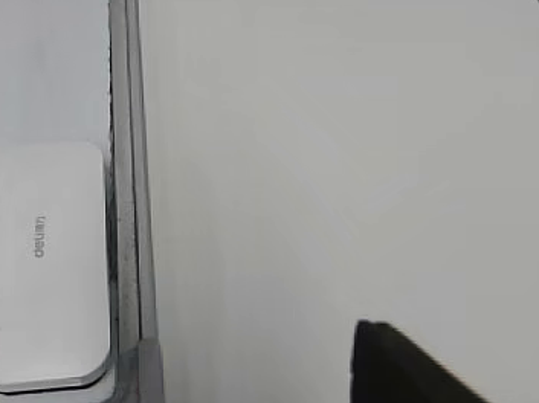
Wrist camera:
The sideways correction needed to align the end effector with the eraser is 2 inches left.
Moving straight along its axis, the tool tip reaches the level of the eraser after 8 inches.
